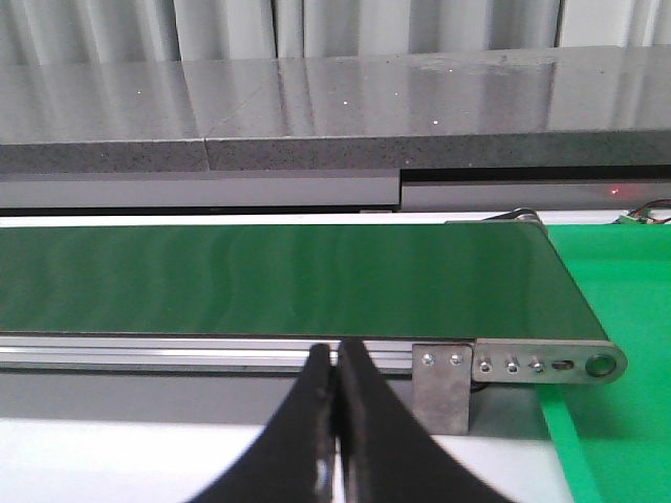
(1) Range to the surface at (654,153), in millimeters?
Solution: 548 mm
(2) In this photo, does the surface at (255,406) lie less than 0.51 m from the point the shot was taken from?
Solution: yes
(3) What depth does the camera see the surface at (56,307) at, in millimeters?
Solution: 355 mm
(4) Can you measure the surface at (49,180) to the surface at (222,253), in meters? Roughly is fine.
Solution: 0.37 m
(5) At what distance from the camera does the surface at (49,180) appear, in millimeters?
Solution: 645 mm
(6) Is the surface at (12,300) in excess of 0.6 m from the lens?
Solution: no
